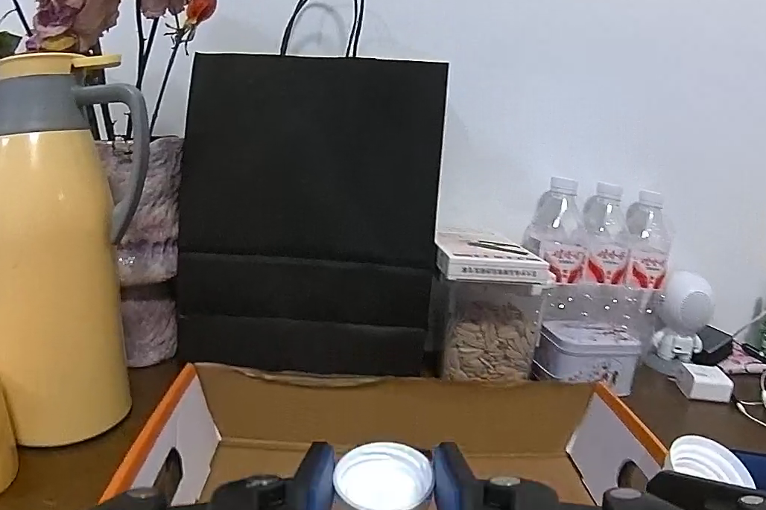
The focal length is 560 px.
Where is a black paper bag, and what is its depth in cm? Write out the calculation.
Location: (313, 221)
Opposite edges: (178, 209), (435, 221)
Size in the image = sqrt((435 - 178)^2 + (221 - 209)^2) = 257 px
Real size: about 25.3 cm
Distance = focal length * real size / size in the image = 560 * 25.3 / 257 = 55.1 cm
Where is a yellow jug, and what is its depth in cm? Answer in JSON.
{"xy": [45, 266], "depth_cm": 35.7}
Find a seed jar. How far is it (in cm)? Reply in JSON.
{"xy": [488, 325], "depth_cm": 56.3}
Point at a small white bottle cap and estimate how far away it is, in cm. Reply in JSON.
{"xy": [384, 485], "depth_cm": 14.1}
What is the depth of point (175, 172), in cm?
52.0
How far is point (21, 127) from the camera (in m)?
0.335
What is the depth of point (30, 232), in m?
0.344
